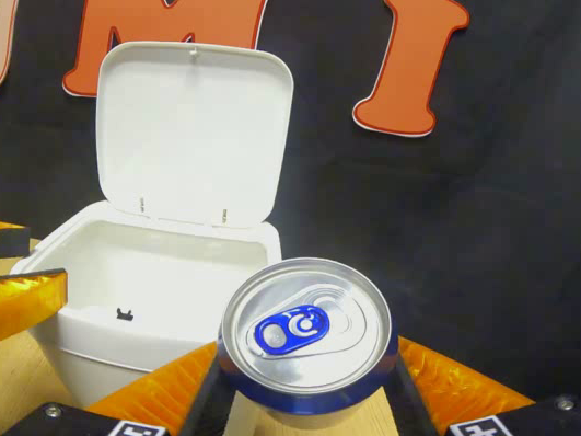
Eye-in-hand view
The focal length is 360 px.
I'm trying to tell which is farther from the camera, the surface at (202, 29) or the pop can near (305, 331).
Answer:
It's the surface at (202, 29).
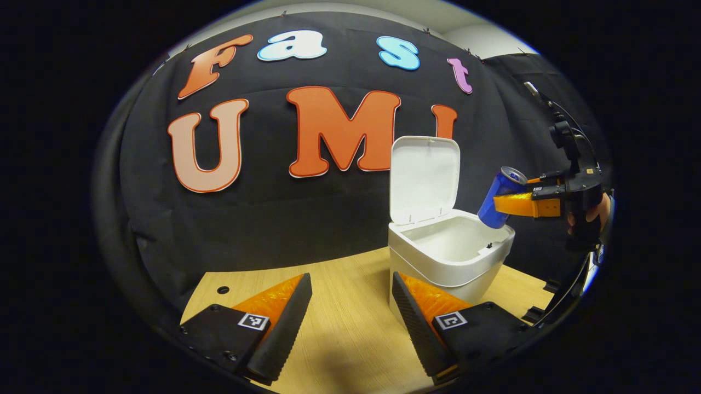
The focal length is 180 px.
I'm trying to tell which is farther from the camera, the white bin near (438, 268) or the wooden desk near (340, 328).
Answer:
It's the wooden desk.
